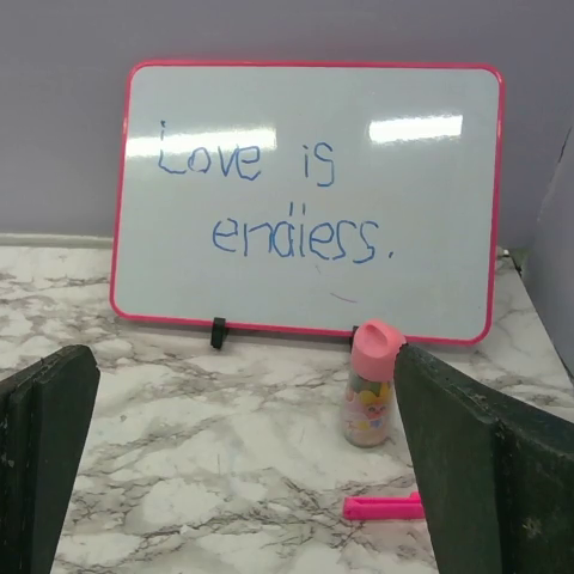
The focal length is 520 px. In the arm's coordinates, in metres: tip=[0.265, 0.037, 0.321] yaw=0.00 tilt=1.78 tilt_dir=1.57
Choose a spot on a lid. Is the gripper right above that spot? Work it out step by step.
Lid: at (379, 340)
Spot straight below the gripper: below the image
Gap right in the image ≈ 0.094 m
Gap up in the image ≈ 0.195 m
Image right, in the arm's axes = (cos(yaw), sin(yaw)) = (cos(0.00), sin(0.00)) = (1.000, 0.000)
Image up, in the arm's axes = (-sin(yaw), cos(yaw)) = (0.000, 1.000)
Move = gap right × image right + gap up × image up = 0.094 × (1.000, 0.000) + 0.195 × (0.000, 1.000) = (0.094, 0.195) m
New position = tip + move = (0.265, 0.037) + (0.094, 0.195) = (0.359, 0.232) m
Length of the move = √(0.094² + 0.195²) = 0.216 m
Lined up (within 0.02 m)? 0.216 ≥ 0.02, so no
